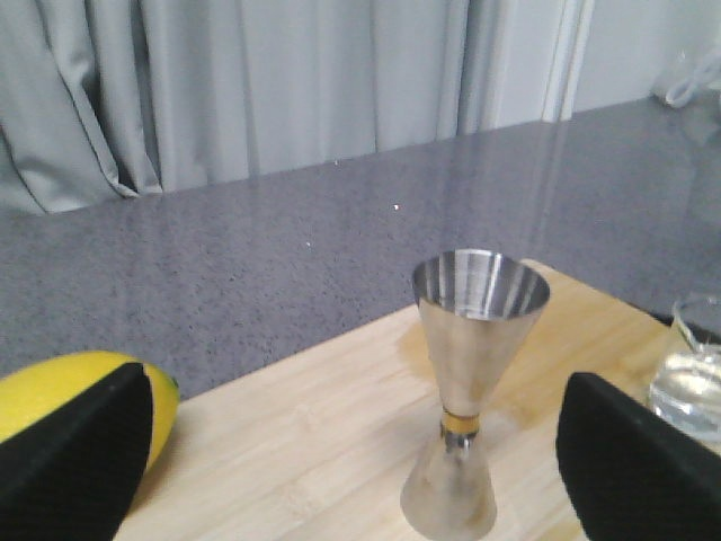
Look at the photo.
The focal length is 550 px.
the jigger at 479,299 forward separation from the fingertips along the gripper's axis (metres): 0.084
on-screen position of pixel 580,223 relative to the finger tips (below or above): above
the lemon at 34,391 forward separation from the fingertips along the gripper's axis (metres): 0.084
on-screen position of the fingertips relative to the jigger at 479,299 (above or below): below
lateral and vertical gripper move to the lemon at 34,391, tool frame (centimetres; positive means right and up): (-12.2, -5.3)
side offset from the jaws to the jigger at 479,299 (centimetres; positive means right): +4.4
